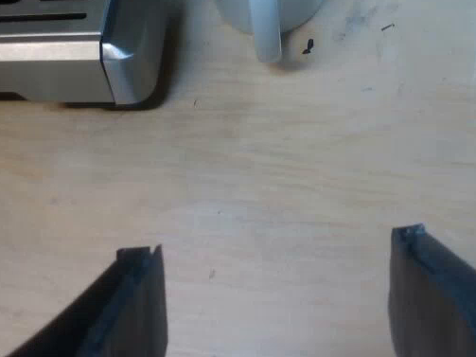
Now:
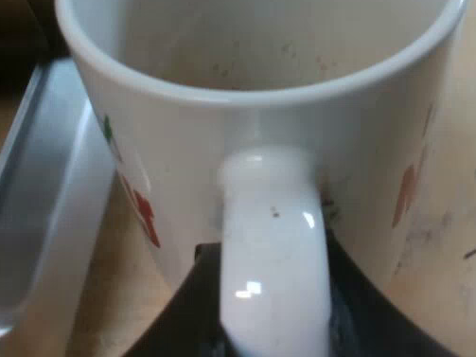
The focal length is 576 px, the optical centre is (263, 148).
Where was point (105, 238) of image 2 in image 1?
[168, 27]
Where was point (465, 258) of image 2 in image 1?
[382, 30]
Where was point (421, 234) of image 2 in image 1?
[358, 18]
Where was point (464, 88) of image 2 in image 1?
out of view
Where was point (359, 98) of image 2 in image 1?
out of view
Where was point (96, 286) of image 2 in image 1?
[166, 52]
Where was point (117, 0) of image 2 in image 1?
out of view
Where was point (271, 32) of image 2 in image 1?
out of view
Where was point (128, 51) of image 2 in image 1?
out of view
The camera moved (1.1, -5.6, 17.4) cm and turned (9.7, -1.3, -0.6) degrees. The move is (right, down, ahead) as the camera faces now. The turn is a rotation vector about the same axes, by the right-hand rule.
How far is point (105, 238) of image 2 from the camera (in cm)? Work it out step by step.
In image 1: (168, 27)
Lens distortion: small
Without the rotation = (168, 27) rotated by (-9.7, 1.3, 0.6) degrees = (184, 126)
Disparity in y = 126 - 238 = -112 px
Pixels from centre = 126 - 148 = -22 px
Depth = (focal length · move down - pixels from centre · move ahead) / disparity = (576 · (-5.6) - (-22) · 17.4) / (-112) = (-3225.6 - (-382.8)) / (-112) = -2842.8 / (-112) = 25.4 cm
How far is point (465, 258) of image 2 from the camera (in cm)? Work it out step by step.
In image 1: (382, 30)
Lens distortion: small
Without the rotation = (382, 30) rotated by (-9.7, 1.3, 0.6) degrees = (394, 130)
Disparity in y = 130 - 258 = -128 px
Pixels from centre = 130 - 148 = -18 px
Depth = (focal length · move down - pixels from centre · move ahead) / disparity = (576 · (-5.6) - (-18) · 17.4) / (-128) = (-3225.6 - (-313.2)) / (-128) = -2912.4 / (-128) = 22.8 cm
